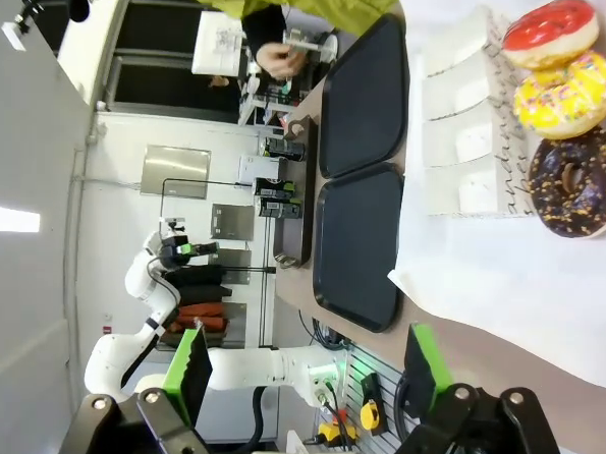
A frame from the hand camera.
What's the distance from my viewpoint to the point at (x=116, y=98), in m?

2.969 metres

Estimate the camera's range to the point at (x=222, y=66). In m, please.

2.050 metres

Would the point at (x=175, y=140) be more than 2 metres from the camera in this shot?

yes

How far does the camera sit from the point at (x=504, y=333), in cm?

30.4 centimetres

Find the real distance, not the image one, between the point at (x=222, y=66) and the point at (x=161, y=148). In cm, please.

131.6 centimetres

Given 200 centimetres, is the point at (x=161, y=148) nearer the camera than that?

no

